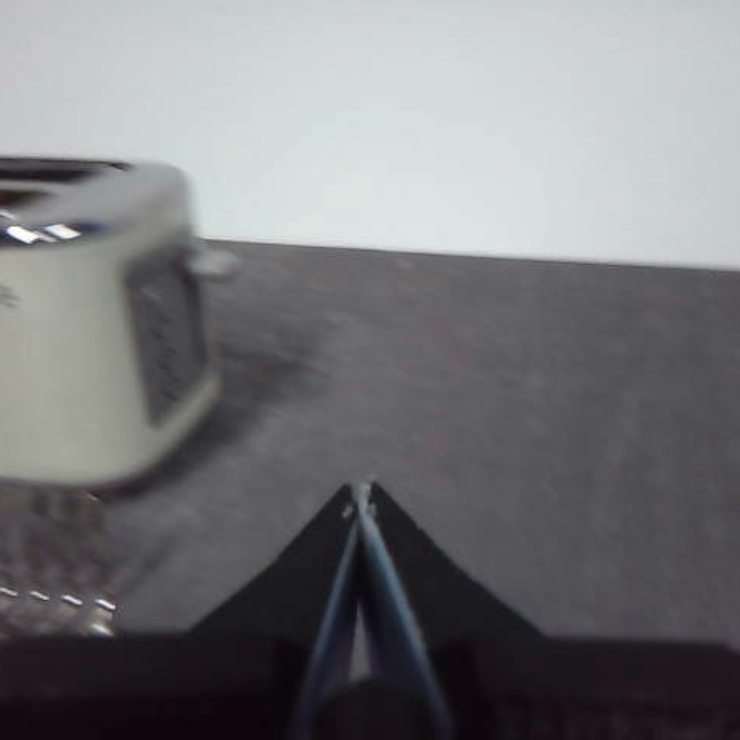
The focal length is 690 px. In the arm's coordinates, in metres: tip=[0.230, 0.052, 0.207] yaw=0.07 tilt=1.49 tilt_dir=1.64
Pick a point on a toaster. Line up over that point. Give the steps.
Toaster: pixel (26, 347)
Spot straight below the gripper: below the picture
Error right in the picture ≈ -0.175 m
Error up in the picture ≈ 0.237 m
Picture right, in the arm's axes = (cos(yaw), sin(yaw)) = (cos(0.07), sin(0.07)) = (0.998, 0.070)
Picture up, in the arm's axes = (-sin(yaw), cos(yaw)) = (-0.070, 0.998)
Move = error right × picture right + error up × picture up = -0.175 × (0.998, 0.070) + 0.237 × (-0.070, 0.998) = (-0.191, 0.224) m
Target = tip + move = (0.230, 0.052) + (-0.191, 0.224) = (0.039, 0.276) m
Distance to move = √((-0.191)² + 0.224²) = 0.294 m
Lined up before the move (within 0.02 m)? 0.294 ≥ 0.02, so no
